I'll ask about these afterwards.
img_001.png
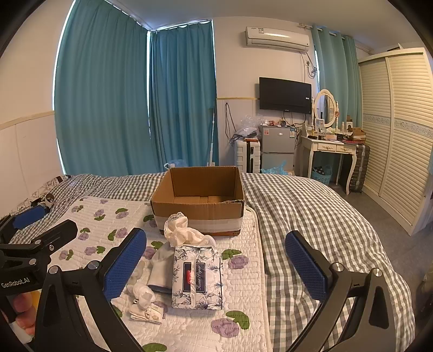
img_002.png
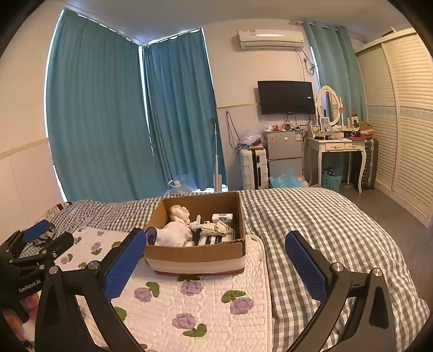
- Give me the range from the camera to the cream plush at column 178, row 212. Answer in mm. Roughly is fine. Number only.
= 434
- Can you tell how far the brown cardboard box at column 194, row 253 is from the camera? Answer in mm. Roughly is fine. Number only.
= 291
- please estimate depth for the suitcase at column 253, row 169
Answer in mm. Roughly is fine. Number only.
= 1741
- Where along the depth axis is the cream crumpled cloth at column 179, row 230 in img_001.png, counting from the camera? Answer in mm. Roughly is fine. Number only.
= 306
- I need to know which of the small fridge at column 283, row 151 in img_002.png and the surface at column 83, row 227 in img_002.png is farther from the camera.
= small fridge at column 283, row 151 in img_002.png
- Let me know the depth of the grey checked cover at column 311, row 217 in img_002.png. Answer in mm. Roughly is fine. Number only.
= 412
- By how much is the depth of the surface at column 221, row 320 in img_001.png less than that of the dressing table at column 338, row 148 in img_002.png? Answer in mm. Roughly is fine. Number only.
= 1253
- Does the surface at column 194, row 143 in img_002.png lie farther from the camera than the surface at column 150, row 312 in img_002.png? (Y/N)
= Y
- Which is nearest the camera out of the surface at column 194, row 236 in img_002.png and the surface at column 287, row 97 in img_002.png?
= surface at column 194, row 236 in img_002.png
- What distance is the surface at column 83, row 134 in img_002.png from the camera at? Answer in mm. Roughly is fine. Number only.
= 1003
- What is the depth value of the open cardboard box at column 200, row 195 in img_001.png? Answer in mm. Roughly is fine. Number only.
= 551
